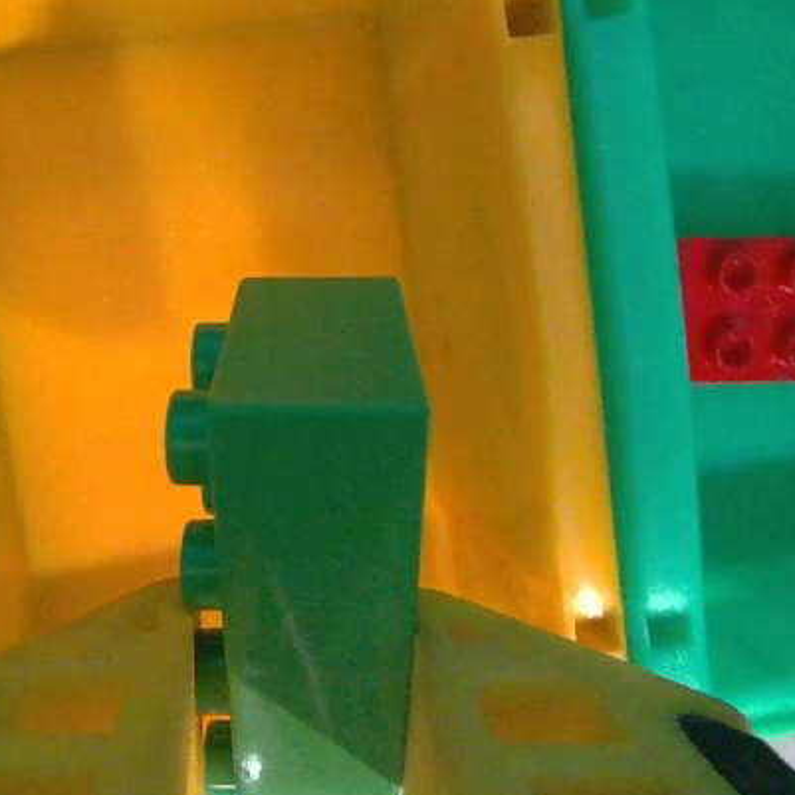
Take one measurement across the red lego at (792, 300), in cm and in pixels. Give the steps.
Real size ≈ 3.0 cm
Endpoints: (792, 238), (792, 379)
Size in pixels = 379 − 238 = 141 px
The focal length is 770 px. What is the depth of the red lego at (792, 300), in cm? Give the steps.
Distance from the camera = focal length × real size ÷ size in pixels = 770 × 3.0 ÷ 141 = 16.4 cm
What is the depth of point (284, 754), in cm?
8.4
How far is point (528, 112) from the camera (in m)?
0.102
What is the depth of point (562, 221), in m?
0.104
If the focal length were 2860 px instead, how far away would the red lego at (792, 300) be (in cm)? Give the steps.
Distance from the camera = focal length × real size ÷ size in pixels = 2860 × 3.0 ÷ 141 = 60.9 cm
